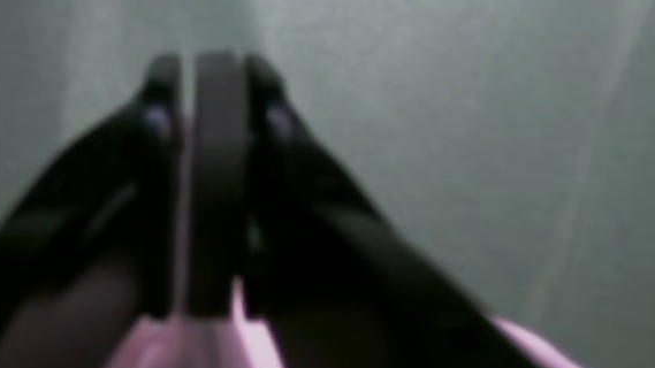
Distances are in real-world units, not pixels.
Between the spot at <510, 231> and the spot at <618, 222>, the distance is 1.6 in.
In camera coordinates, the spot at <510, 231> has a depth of 8.7 in.
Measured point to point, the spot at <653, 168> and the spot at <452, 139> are 2.9 in apart.
